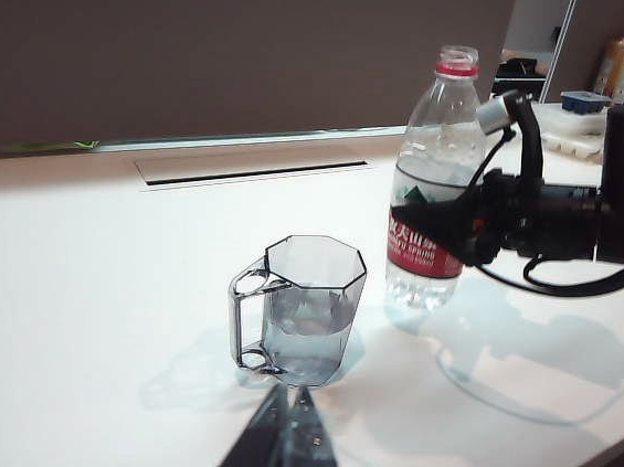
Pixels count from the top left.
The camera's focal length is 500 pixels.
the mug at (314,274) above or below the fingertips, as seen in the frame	above
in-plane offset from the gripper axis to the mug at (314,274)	left 0.01 m / down 0.18 m
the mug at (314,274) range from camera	0.42 m
